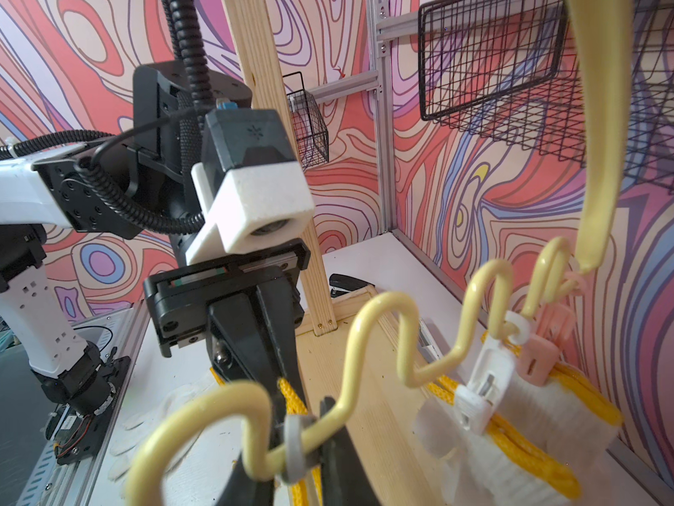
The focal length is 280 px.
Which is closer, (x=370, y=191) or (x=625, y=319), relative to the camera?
(x=625, y=319)

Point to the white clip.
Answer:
(484, 381)

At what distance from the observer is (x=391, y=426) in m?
0.429

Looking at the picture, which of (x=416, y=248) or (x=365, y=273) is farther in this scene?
(x=416, y=248)

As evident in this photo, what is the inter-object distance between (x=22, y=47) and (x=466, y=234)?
0.917 meters

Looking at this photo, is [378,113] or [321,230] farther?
[321,230]

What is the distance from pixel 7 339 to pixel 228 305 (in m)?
1.034

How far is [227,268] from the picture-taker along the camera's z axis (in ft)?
0.537

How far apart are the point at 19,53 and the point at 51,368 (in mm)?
552

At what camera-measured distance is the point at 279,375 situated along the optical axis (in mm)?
147

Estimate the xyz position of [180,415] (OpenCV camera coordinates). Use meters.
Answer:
(-0.034, 0.032, 0.057)

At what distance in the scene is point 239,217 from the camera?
0.099 metres

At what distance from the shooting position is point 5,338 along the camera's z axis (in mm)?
679

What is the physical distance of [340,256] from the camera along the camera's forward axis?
79.3 cm

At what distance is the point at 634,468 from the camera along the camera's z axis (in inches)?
15.23

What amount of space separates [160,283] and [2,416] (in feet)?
2.574

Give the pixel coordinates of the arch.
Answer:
[597,131]

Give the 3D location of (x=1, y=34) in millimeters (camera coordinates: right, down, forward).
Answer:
(-618, -376, 442)

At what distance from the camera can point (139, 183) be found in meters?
0.192
